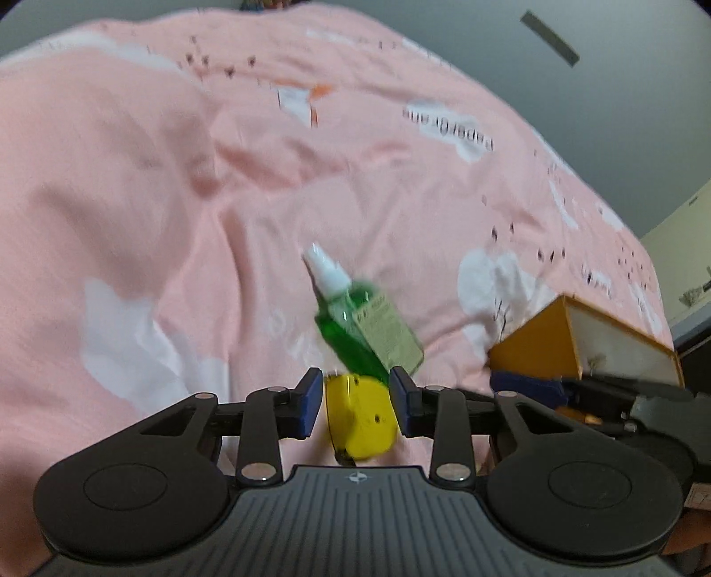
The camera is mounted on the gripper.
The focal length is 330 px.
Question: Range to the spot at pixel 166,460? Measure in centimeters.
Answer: Around 5.6 cm

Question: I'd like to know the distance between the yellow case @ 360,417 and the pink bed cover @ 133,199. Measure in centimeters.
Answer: Around 17.4 cm

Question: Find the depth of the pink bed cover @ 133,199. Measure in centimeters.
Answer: Around 12.7 cm

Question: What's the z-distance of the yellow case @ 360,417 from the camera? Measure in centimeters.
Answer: Around 19.1 cm

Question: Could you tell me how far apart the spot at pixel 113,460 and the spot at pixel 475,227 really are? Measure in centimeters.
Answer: Around 33.8 cm

